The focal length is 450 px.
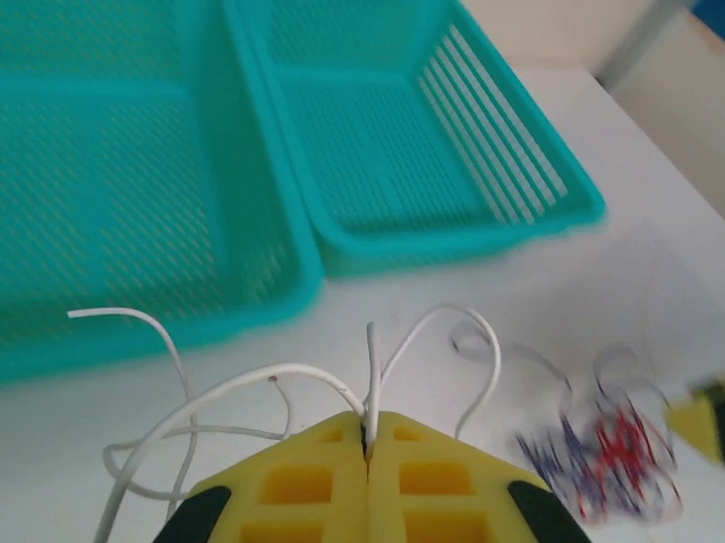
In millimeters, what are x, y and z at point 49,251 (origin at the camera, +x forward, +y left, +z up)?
(318, 226, 14)

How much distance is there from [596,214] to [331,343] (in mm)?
240

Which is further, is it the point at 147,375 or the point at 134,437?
the point at 147,375

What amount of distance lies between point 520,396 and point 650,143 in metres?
0.53

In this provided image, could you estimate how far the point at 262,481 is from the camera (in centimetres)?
6.5

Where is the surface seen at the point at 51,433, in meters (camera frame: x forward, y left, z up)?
(0.264, 0.187, -0.098)

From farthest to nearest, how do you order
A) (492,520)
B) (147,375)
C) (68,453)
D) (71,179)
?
(71,179) > (147,375) > (68,453) > (492,520)

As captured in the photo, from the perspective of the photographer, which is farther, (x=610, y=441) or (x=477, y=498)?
(x=610, y=441)

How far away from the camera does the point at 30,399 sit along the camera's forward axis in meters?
0.27

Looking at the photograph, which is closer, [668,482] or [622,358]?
[668,482]

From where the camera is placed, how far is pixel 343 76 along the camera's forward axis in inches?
20.99

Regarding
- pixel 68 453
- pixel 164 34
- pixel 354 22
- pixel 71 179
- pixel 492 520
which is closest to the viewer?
pixel 492 520

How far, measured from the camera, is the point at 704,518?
35.9 cm

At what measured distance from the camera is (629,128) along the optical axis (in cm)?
68.5

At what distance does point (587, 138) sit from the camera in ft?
2.06

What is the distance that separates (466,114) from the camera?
490 millimetres

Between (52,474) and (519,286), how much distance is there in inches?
15.47

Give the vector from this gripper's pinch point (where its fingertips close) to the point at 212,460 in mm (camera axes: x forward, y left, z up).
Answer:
(188, 97, -86)

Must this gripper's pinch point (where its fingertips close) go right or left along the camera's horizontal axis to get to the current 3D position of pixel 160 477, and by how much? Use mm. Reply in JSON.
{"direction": "left", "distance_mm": 125}

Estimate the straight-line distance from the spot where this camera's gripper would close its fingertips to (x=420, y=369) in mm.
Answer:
272

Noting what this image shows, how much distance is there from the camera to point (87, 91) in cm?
40.7

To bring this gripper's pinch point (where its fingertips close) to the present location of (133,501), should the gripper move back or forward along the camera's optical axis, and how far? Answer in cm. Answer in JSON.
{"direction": "forward", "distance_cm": 16.5}

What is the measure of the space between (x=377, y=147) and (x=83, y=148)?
10.92 inches

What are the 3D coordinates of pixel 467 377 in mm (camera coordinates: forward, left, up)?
(366, -86, -88)

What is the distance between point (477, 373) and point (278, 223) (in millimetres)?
209

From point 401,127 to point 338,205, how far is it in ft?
0.51

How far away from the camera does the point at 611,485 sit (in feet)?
1.15
